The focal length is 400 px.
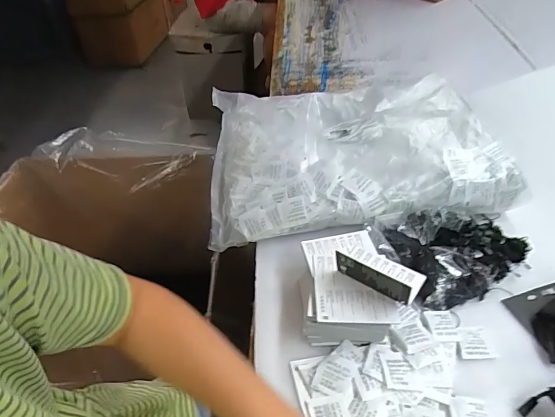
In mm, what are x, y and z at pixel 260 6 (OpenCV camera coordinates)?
(-90, -1032, 2029)

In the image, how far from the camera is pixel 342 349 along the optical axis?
46.9 cm

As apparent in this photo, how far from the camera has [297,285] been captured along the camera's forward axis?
1.812 ft

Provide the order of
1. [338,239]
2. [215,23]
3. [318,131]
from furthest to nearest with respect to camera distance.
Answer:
[215,23], [318,131], [338,239]

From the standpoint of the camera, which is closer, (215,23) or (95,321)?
(95,321)

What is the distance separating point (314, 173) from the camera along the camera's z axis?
601 mm

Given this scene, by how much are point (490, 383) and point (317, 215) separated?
0.278 meters

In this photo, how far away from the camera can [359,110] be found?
744 mm

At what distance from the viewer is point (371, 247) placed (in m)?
0.530

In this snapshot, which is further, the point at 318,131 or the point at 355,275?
the point at 318,131

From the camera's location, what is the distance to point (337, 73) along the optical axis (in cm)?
103.3

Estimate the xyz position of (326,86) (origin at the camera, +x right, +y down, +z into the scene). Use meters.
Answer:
(0.119, -0.298, 0.985)

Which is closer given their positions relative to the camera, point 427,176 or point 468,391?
point 468,391

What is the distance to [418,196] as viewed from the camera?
0.590 meters

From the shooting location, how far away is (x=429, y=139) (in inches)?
25.70

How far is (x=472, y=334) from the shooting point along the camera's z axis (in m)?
0.496

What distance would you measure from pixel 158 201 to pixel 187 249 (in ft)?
0.691

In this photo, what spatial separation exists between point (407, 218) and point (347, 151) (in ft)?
0.444

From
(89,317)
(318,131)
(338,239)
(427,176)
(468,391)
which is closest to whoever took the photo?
(89,317)

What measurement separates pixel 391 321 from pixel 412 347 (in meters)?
0.049

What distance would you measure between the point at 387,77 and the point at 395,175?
0.531 metres

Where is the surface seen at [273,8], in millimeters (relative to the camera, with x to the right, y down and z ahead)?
(-26, -1035, 2057)

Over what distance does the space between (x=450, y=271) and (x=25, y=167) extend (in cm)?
112.7
